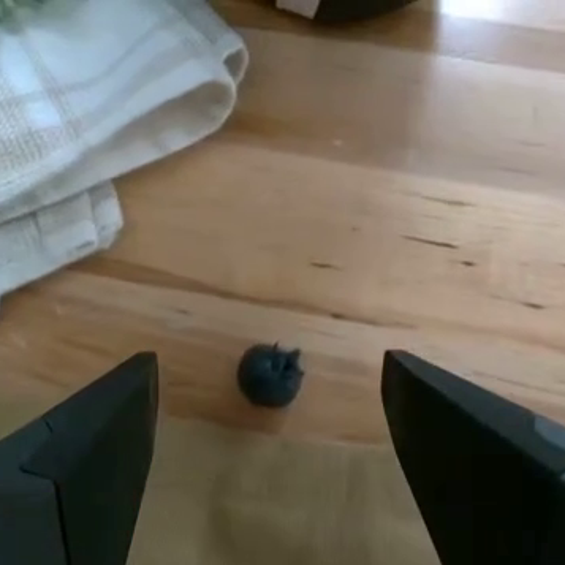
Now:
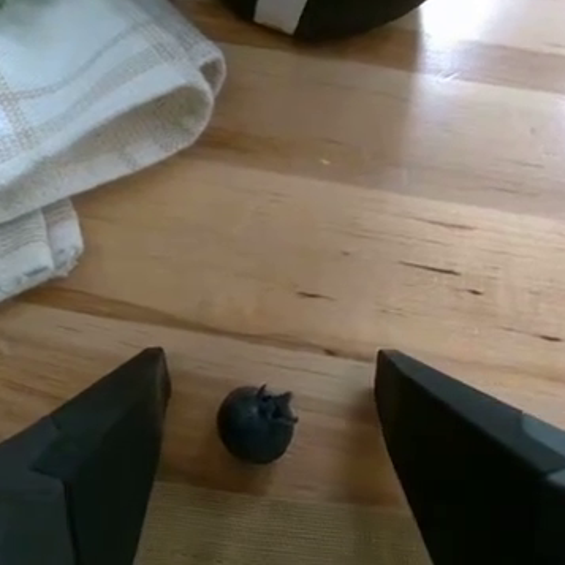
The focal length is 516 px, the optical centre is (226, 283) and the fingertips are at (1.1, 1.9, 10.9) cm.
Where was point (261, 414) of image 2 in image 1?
[273, 368]
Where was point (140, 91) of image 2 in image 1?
[170, 87]
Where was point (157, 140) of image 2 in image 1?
[186, 127]
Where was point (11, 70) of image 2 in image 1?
[57, 65]
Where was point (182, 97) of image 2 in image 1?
[208, 90]
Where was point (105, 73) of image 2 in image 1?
[139, 68]
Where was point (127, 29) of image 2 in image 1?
[157, 25]
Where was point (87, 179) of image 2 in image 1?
[125, 164]
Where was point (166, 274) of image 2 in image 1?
[196, 246]
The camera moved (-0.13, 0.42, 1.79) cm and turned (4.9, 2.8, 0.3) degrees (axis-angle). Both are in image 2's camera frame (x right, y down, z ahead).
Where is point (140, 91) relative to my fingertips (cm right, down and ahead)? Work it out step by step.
Match in image 1: (170, 87)
Lens distortion: small
Corrected for the turn = (170, 87) rotated by (-4.9, -2.8, -0.3) degrees = (145, 135)
Shift in y = 135 - 91 = 44 px
Pixels from centre = 135 - 283 = -148 px
Depth = (focal length × move down - pixels from centre × move ahead) / shift = (516 × 0.42 - (-148) × 1.79) / 44 = (216.72 - (-264.92)) / 44 = 481.64 / 44 = 10.9 cm
Right of the camera = (x - centre x) × depth / focal length = (140 - 226) × 10.9 / 516 = -1.8 cm
Down from the camera = (y - centre y) × depth / focal length = (91 - 283) × 10.9 / 516 = -4.1 cm
From the fingertips = (right, down, depth) - fingertips = (-1.8, -4.1, 10.9) - (1.1, 1.9, 10.9) = (-2.9, -6.0, 0.0) cm
If I closed now, would that point be between the fingertips? no
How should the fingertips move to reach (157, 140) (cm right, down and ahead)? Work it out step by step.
Match in image 1: (186, 127)
Lens distortion: small
Corrected for the turn = (186, 127) rotated by (-4.9, -2.8, -0.3) degrees = (161, 174)
Shift in y = 174 - 140 = 34 px
Pixels from centre = 174 - 283 = -109 px
Depth = (focal length × move down - pixels from centre × move ahead) / shift = (516 × 0.42 - (-109) × 1.79) / 34 = (216.72 - (-195.11)) / 34 = 411.83 / 34 = 12.1 cm
Right of the camera = (x - centre x) × depth / focal length = (157 - 226) × 12.1 / 516 = -1.6 cm
Down from the camera = (y - centre y) × depth / focal length = (140 - 283) × 12.1 / 516 = -3.4 cm
From the fingertips = (right, down, depth) - fingertips = (-1.6, -3.4, 12.1) - (1.1, 1.9, 10.9) = (-2.7, -5.3, 1.2) cm
If I closed now, would that point be between the fingertips? no
